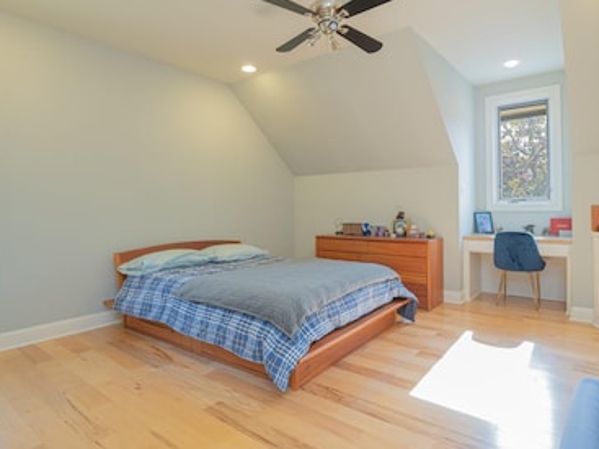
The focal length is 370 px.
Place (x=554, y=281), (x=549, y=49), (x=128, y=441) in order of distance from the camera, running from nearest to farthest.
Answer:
(x=128, y=441) → (x=549, y=49) → (x=554, y=281)

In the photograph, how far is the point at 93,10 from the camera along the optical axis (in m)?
2.96

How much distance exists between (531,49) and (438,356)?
3022mm

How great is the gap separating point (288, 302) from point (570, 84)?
303 centimetres

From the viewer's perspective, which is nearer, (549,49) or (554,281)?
(549,49)

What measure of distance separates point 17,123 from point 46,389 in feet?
6.91

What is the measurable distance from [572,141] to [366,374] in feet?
9.61

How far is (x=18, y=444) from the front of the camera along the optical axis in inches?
77.4

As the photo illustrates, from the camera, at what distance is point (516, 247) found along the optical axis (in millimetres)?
3604

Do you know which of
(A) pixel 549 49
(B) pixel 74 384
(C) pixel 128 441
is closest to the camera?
(C) pixel 128 441

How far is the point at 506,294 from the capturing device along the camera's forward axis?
14.5ft

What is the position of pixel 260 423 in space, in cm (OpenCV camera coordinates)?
(-19, 104, 204)

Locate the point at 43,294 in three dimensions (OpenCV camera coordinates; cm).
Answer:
(-215, 57, 337)

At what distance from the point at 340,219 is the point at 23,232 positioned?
11.3 ft

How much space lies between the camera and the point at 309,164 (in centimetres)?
525

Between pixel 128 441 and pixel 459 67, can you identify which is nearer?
pixel 128 441

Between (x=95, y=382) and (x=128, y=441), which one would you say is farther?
(x=95, y=382)

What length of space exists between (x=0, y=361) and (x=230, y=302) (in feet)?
5.86

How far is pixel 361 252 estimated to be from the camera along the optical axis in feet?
14.7

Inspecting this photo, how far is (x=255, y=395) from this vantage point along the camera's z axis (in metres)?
2.33

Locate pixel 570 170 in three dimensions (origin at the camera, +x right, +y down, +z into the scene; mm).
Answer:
(2972, -598, 3722)

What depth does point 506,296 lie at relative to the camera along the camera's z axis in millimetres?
4369

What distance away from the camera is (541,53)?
336cm
